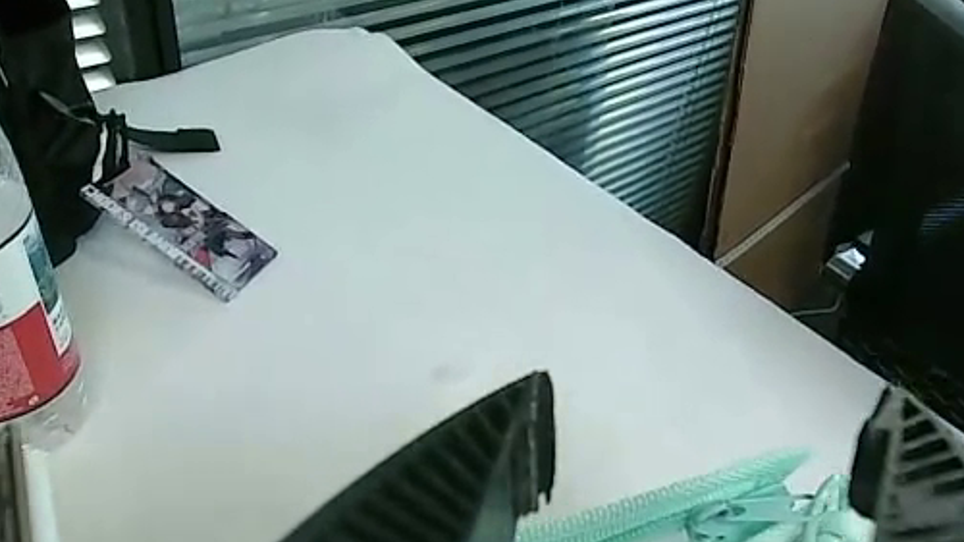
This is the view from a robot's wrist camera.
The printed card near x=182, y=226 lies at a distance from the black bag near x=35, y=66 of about 0.11 metres.
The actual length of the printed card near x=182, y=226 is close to 0.10 metres.
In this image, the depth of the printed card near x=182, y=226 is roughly 0.51 metres.
